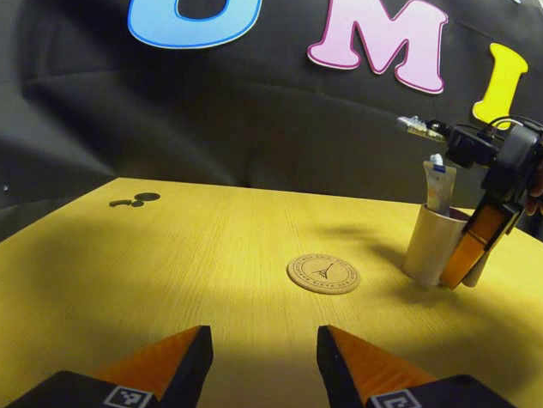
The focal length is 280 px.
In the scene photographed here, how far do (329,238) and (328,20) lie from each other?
51.7 cm

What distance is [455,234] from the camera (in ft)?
0.937

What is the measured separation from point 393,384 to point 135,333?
0.198 m

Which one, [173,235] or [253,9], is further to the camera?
[253,9]

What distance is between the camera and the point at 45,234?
30.7cm

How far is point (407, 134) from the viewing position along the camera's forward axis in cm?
61.8

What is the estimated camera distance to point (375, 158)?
2.151 ft

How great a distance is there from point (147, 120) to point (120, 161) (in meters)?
0.139

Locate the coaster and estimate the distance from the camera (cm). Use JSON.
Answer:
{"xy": [323, 273], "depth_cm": 31.6}

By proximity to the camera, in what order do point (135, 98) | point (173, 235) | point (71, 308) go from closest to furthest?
point (71, 308) < point (173, 235) < point (135, 98)

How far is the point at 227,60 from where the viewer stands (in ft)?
1.649

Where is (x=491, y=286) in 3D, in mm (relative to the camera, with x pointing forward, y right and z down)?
(286, 318, 133)

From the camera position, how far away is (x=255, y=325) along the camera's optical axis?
0.221m

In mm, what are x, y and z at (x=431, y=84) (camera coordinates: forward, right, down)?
(547, 402, -343)

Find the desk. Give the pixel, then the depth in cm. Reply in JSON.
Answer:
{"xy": [168, 271], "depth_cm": 28.7}

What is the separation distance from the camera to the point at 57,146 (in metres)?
0.508

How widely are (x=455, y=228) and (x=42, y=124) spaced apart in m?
0.841

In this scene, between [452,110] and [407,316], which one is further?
[452,110]

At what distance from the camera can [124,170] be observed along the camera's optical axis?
0.618 m
